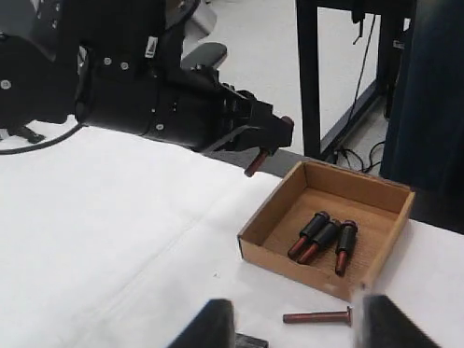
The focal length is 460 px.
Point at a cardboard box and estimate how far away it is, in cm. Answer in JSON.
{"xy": [315, 187], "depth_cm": 60.9}
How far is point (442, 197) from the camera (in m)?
0.586
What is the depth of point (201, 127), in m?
0.390
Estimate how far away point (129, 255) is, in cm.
54.2
